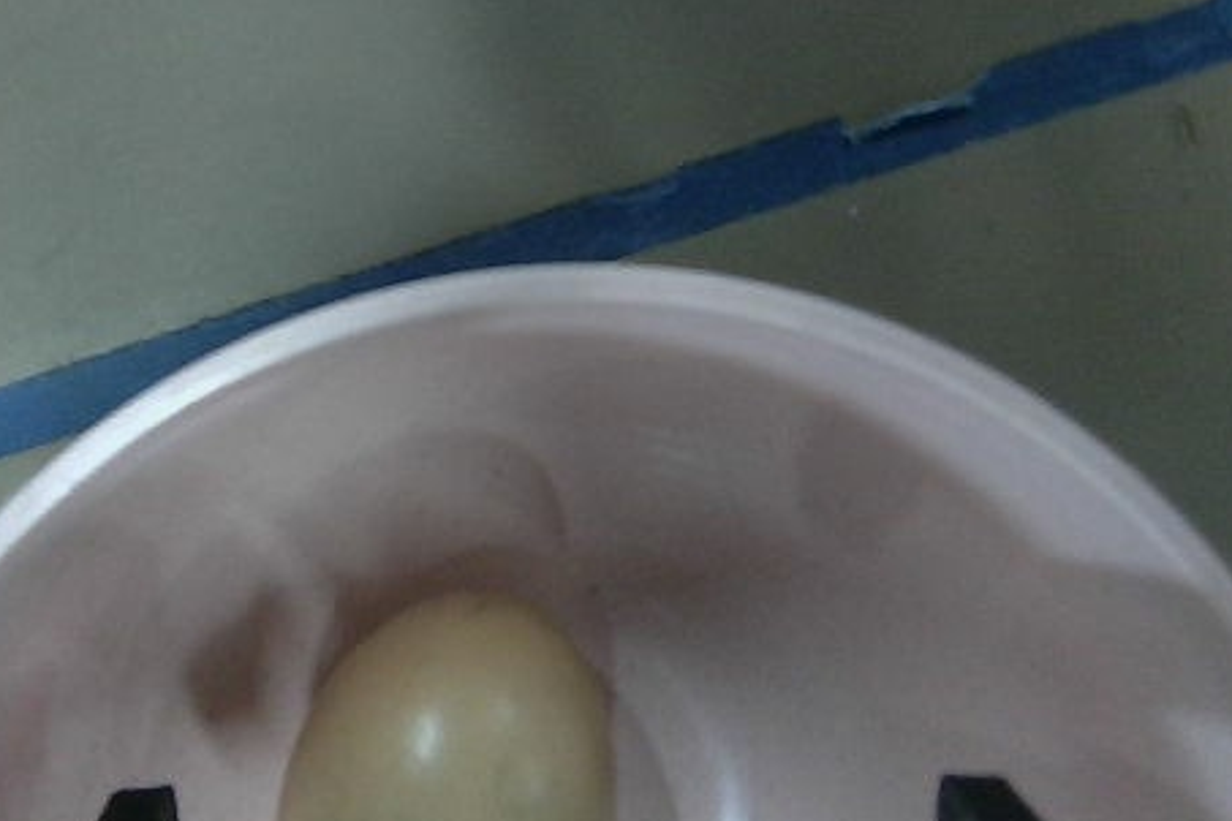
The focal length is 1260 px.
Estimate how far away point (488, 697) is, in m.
0.156
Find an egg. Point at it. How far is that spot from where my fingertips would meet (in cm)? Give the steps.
Where the fingertips would meet: at (548, 817), depth ~ 16.0 cm
Egg: at (447, 797), depth ~ 15.3 cm
Ahead = object depth - fingertip depth = 15.3 - 16.0 = -0.7 cm
Right of the fingertips ~ -1.3 cm
Down from the fingertips ~ -0.5 cm
Straight-line distance = sqrt(ahead**2 + right**2 + down**2) = sqrt((-0.7)**2 + (-1.3)**2 + (-0.5)**2) = 1.6 cm
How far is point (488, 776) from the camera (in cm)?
15.3
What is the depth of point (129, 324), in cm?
18.4
